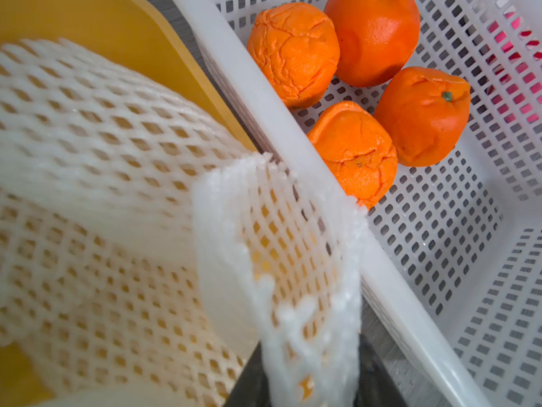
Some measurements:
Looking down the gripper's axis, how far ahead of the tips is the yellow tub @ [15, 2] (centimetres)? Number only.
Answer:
7.2
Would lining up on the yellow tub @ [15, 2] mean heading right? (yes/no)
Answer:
No
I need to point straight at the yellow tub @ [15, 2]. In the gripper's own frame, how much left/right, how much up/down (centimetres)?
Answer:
left 12.1, then up 10.4
